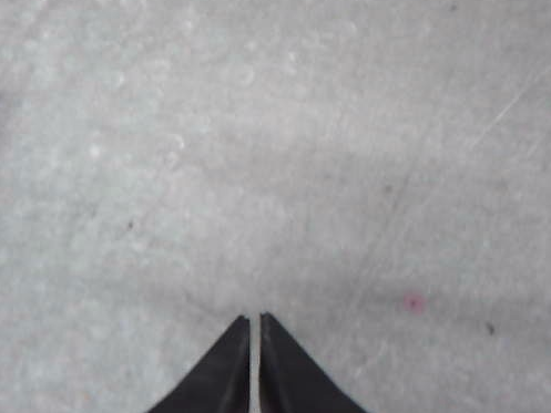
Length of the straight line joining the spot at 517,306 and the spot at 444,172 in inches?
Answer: 3.1 inches
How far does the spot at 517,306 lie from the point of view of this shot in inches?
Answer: 10.0 inches
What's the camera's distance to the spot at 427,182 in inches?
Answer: 11.1 inches
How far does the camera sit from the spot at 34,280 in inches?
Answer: 10.7 inches
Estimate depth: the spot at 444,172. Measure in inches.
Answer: 11.1 inches
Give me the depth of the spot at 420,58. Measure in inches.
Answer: 12.3 inches
